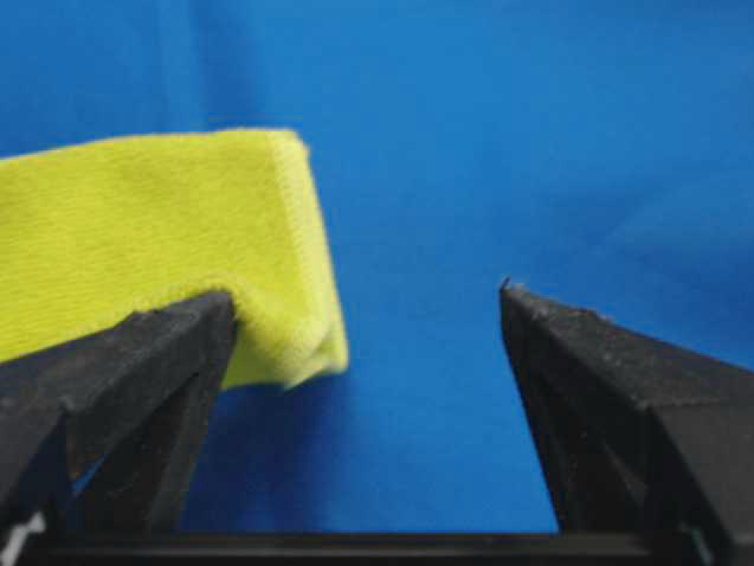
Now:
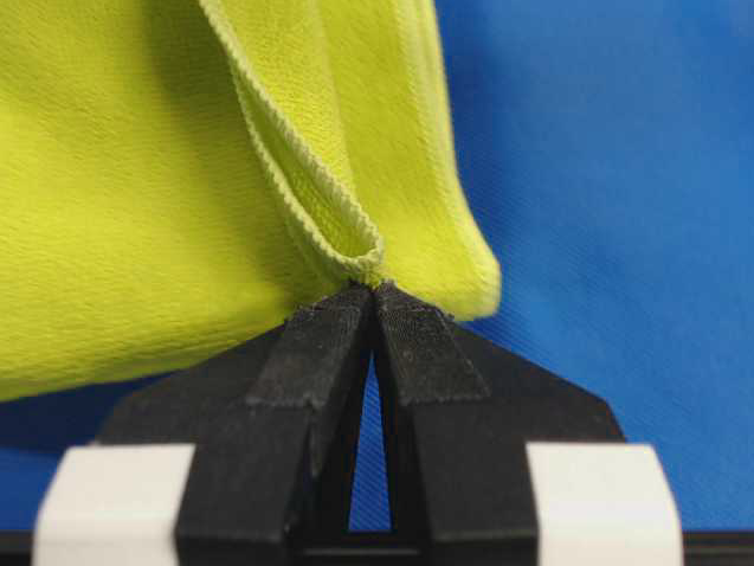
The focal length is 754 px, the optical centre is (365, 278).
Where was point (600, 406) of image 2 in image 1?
on the gripper
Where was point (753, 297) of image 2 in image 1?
hidden
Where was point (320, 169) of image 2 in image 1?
hidden
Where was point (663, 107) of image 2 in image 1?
[472, 325]
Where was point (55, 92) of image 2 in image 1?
out of view
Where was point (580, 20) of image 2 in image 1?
[392, 244]
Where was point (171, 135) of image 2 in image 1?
out of view
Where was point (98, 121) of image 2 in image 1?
out of view
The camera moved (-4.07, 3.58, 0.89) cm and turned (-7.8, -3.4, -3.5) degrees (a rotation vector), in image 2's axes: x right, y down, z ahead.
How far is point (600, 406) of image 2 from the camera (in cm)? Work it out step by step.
In image 1: it moves with the camera, so can't triangulate
Depth ≈ 10.1 cm
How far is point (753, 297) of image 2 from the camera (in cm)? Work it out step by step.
In image 1: hidden, so can't triangulate
Depth ≈ 20.3 cm
